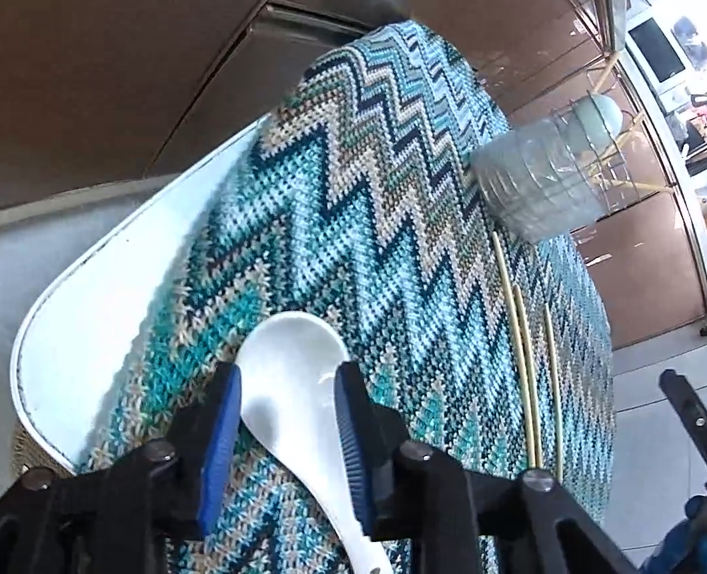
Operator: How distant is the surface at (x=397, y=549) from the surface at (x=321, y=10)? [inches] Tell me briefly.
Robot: 17.3 inches or so.
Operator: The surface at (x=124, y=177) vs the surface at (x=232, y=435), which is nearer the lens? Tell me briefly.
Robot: Closer: the surface at (x=232, y=435)
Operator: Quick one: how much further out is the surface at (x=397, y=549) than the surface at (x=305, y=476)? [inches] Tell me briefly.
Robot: I'd say 1.0 inches.
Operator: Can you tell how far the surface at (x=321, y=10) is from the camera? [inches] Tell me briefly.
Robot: 13.5 inches.
